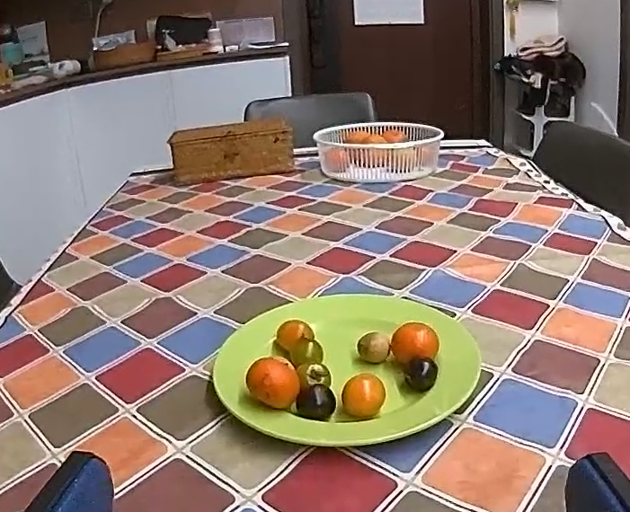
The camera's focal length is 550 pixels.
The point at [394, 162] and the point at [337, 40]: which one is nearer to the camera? The point at [394, 162] is closer.
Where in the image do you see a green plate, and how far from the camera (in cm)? [440, 409], 37.5 centimetres
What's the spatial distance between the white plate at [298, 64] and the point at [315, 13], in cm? This image doesn't seem to have a white plate in it.
